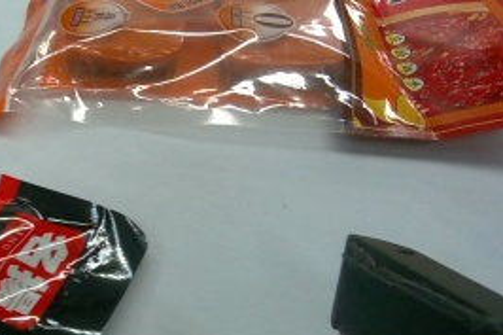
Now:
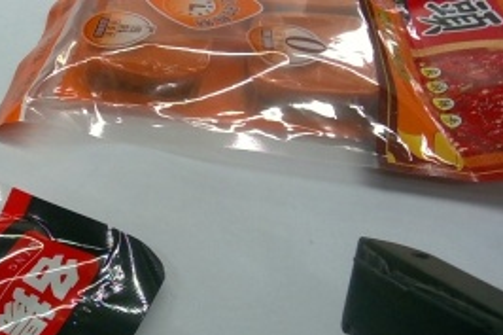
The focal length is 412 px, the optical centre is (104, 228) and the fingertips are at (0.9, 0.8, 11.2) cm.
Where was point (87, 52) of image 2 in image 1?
[66, 41]
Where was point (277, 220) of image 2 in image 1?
[251, 188]
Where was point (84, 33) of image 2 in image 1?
[61, 23]
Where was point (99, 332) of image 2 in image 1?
[88, 299]
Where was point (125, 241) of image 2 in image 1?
[109, 216]
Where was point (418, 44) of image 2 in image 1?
[383, 12]
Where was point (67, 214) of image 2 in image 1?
[54, 195]
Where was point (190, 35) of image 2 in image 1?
[162, 18]
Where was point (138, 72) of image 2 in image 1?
[115, 58]
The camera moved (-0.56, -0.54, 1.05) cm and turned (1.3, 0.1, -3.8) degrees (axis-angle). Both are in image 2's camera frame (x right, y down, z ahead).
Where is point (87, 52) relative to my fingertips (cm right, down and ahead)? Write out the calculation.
Same point in image 1: (66, 41)
Lens distortion: small
Corrected for the turn = (66, 41) rotated by (-1.3, -0.1, 3.8) degrees = (78, 50)
Disparity in x = 78 − 87 = -9 px, too small to triangulate
Depth ≈ 19.8 cm
Right of the camera = (x − centre x) × depth / focal length = (87 − 104) × 19.8 / 412 = -0.8 cm
Down from the camera = (y − centre y) × depth / focal length = (52 − 228) × 19.8 / 412 = -8.5 cm
From the fingertips = (right, down, depth) − fingertips = (-0.8, -8.5, 19.8) − (0.9, 0.8, 11.2) = (-1.7, -9.3, 8.6) cm
Between the fingers? no
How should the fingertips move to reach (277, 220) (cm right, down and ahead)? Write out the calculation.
Same point in image 1: (251, 188)
Lens distortion: small
Corrected for the turn = (251, 188) rotated by (-1.3, -0.1, 3.8) degrees = (252, 207)
Disparity in x = 252 − 277 = -25 px
Pixels from centre = 252 − 104 = 148 px
Depth = (focal length × move right − pixels from centre × move ahead) / disparity = (412 × (-0.56) − 148 × 1.05) / (-25) = (-230.72 − 155.4) / (-25) = -386.12 / (-25) = 15.4 cm
Right of the camera = (x − centre x) × depth / focal length = (277 − 104) × 15.4 / 412 = 6.5 cm
Down from the camera = (y − centre y) × depth / focal length = (220 − 228) × 15.4 / 412 = -0.3 cm
From the fingertips = (right, down, depth) − fingertips = (6.5, -0.3, 15.4) − (0.9, 0.8, 11.2) = (5.6, -1.1, 4.2) cm
Between the fingers? no
